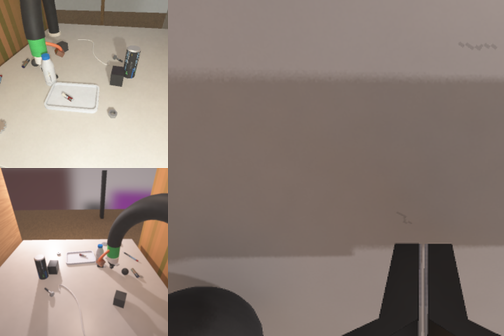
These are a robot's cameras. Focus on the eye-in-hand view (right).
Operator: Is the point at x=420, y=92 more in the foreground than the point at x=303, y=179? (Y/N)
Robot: Y.
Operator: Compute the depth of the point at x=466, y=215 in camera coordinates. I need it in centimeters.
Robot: 9.9
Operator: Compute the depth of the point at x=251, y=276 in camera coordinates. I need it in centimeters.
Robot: 13.2
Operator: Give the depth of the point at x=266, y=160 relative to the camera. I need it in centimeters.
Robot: 10.2
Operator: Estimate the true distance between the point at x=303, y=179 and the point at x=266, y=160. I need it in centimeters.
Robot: 1.0
